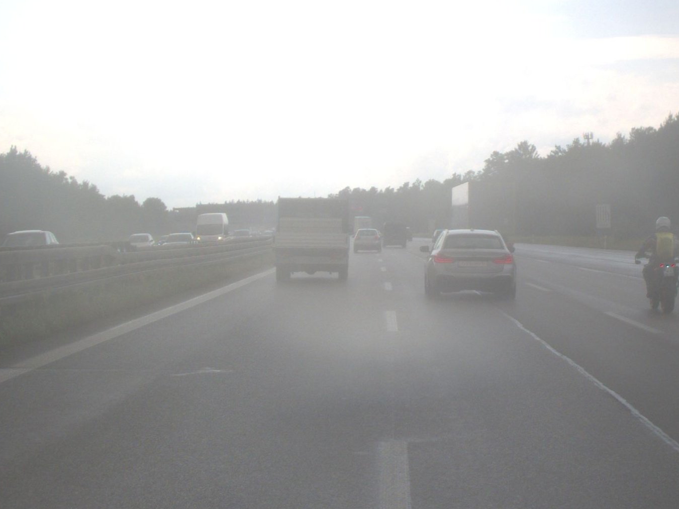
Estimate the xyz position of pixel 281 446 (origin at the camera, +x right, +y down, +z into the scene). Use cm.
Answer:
(-41, 133, 1201)

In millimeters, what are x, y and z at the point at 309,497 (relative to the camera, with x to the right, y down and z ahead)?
(-174, 1396, 9959)

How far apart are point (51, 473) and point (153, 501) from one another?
1479 millimetres

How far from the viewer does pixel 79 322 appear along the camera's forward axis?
2527 centimetres

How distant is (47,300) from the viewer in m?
24.0

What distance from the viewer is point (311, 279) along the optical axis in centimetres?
4550

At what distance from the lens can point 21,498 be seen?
9858 millimetres

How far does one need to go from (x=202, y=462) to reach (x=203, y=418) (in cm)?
287

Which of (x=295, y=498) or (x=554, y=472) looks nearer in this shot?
(x=295, y=498)

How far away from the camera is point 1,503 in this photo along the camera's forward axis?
9604mm

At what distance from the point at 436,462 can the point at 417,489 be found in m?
1.47

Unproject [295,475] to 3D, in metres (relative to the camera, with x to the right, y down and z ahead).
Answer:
(-0.28, 1.37, 10.78)

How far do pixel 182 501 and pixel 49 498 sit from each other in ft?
2.50

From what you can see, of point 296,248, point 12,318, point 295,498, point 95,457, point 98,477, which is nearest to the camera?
point 295,498

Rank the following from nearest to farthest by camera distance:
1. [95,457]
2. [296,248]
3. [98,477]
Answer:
1. [98,477]
2. [95,457]
3. [296,248]

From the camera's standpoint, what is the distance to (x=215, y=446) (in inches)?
486

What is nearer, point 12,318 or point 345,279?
point 12,318

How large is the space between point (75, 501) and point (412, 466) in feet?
7.73

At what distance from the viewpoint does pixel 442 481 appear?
10497mm

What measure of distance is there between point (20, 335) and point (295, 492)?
12062 millimetres

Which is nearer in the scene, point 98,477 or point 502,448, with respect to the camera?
point 98,477

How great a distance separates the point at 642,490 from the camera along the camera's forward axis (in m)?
10.1

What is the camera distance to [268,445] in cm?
1219
